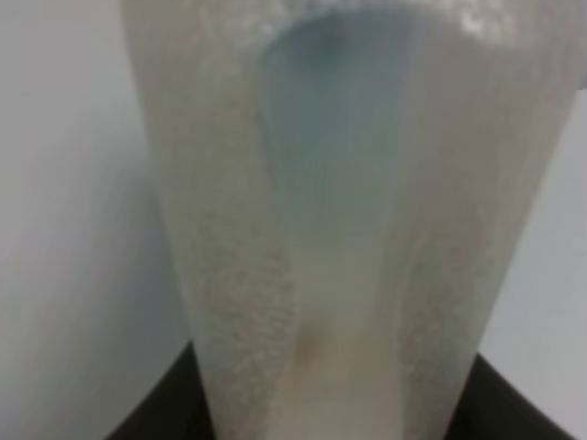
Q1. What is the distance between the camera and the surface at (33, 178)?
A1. Around 31.4 cm.

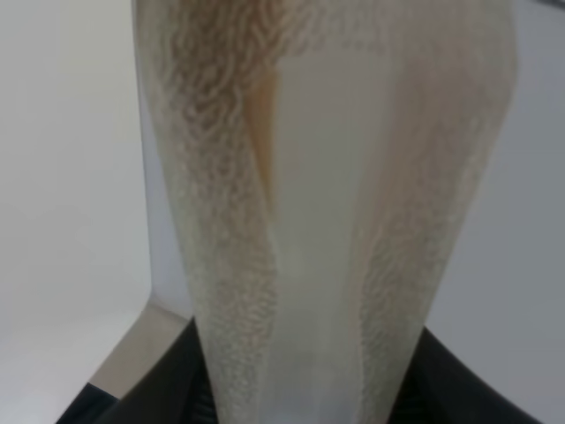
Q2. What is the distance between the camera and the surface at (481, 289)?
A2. Around 32.2 cm.

